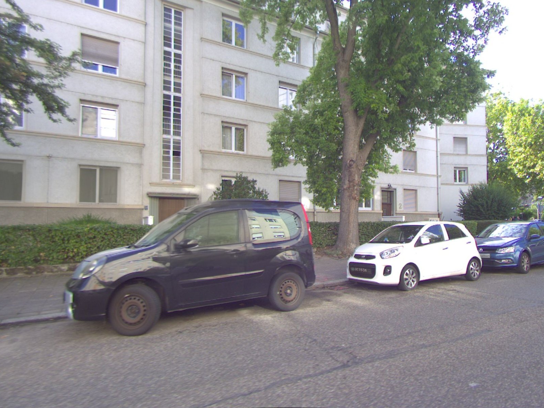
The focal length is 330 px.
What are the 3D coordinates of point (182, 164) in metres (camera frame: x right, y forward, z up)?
(-4.81, 18.31, 2.02)

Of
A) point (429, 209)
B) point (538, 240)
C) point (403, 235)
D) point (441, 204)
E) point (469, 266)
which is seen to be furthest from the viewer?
point (441, 204)

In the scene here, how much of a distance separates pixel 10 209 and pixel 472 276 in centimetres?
1728

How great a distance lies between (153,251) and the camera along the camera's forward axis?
4.63 m

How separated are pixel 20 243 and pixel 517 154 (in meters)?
49.0

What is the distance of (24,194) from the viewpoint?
1487cm

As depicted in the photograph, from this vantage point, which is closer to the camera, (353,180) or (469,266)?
(469,266)

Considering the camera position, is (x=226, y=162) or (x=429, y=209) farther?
(x=429, y=209)

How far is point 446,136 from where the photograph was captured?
3398cm

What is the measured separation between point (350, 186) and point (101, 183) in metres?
11.8

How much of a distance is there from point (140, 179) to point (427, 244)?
14098mm

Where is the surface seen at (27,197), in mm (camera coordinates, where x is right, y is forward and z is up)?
(-10478, 14925, 266)

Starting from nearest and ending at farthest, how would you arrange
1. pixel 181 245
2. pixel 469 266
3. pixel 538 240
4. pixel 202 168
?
pixel 181 245
pixel 469 266
pixel 538 240
pixel 202 168

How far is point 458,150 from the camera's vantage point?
34300 millimetres

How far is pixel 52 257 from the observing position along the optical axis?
30.0ft

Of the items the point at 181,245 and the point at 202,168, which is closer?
the point at 181,245

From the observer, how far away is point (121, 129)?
658 inches

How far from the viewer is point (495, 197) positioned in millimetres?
24548

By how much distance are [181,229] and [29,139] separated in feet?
46.2

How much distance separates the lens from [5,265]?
861 centimetres

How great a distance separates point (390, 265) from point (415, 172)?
2205 centimetres

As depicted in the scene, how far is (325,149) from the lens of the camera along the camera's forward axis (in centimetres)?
1443

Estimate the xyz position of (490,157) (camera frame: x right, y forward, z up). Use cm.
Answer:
(3974, 5900, 805)
